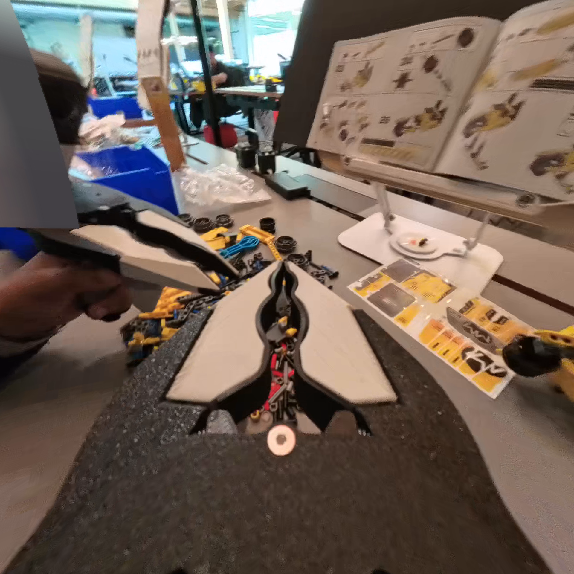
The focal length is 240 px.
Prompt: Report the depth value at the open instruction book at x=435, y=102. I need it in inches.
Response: Roughly 9.8 in from the viewpoint.

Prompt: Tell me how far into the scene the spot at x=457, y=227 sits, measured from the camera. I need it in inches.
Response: Somewhere near 18.0 in.

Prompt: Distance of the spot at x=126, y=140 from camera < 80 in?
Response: Yes

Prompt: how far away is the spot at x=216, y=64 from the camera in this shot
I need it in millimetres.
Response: About 3643 mm.

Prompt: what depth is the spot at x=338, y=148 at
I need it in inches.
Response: Roughly 13.1 in from the viewpoint.

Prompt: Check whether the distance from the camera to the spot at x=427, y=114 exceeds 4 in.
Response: Yes

